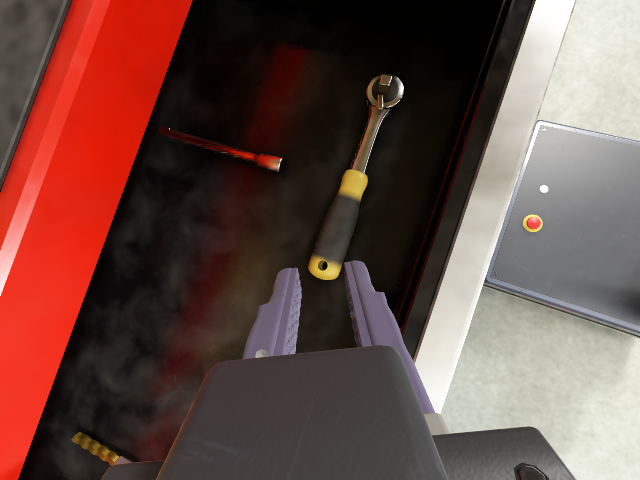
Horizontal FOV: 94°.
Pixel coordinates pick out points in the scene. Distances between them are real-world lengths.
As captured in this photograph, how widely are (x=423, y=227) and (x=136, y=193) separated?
30.6cm

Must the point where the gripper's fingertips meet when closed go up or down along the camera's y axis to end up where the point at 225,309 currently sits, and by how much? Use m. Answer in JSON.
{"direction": "down", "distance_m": 0.049}

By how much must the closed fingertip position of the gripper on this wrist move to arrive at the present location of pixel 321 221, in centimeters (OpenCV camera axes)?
(0.0, -3.9, 12.7)

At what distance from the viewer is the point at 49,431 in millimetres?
329

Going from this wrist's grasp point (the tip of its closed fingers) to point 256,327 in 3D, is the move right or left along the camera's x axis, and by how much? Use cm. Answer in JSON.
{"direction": "left", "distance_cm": 2.5}

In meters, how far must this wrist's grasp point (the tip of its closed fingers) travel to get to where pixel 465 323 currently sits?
0.10

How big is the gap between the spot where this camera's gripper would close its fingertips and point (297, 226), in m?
0.14

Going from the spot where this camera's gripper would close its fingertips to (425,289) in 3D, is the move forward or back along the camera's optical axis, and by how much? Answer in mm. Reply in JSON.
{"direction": "forward", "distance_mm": 34}

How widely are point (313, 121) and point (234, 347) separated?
24.0 centimetres

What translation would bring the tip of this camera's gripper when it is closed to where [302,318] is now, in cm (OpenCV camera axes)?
(-1.8, 5.4, 12.2)

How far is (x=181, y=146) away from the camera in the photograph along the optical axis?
0.33m

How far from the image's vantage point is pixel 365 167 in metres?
0.28

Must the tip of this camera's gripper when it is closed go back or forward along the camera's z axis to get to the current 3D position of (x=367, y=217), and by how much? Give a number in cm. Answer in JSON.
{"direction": "forward", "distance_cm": 11.9}

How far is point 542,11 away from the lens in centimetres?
20.4

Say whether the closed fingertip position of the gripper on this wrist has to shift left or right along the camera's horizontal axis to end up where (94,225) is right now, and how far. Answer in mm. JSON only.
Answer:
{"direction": "left", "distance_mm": 171}

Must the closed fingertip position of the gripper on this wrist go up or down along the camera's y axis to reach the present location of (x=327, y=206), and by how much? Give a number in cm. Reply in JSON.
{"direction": "up", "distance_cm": 5.4}

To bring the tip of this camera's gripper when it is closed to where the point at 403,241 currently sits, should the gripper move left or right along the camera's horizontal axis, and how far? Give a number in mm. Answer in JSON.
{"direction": "right", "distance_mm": 76}

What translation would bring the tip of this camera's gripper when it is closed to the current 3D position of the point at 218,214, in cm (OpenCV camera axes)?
(-10.8, -4.8, 14.8)

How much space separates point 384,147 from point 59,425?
45.4 cm

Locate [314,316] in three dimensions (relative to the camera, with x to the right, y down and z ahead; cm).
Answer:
(-0.5, 7.3, 28.7)
